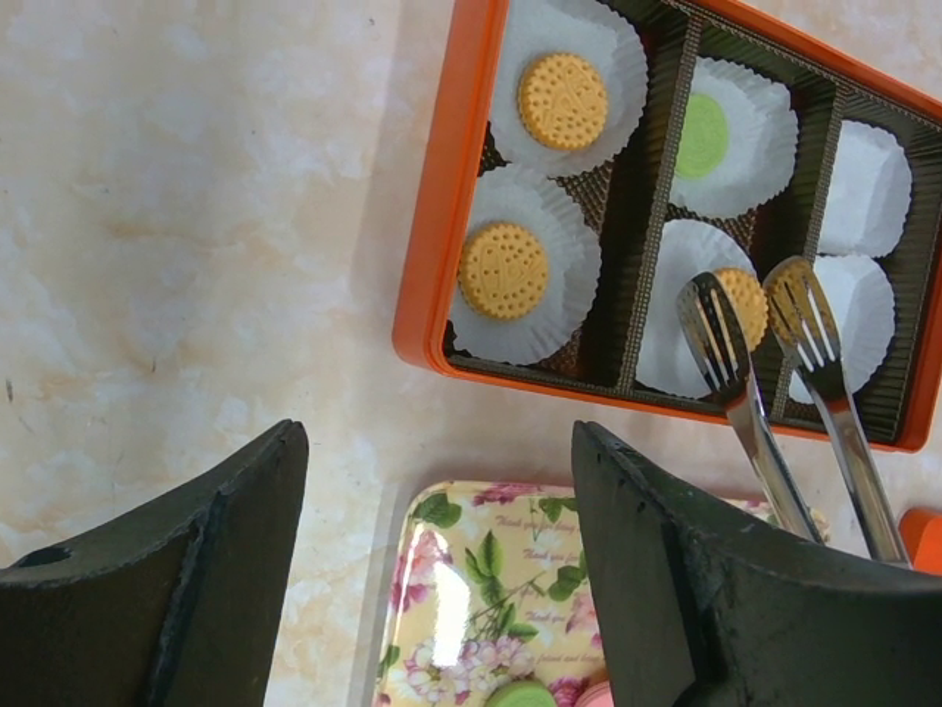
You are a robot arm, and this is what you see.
Sweeping sideways from the photo's centre, which direction gets you to the orange box at (736,43) before you hit the edge, left or right?
=> right
Would a gripper entering from the left border of the photo reach the orange box at (736,43) sooner than one entering from the right border?
=> no
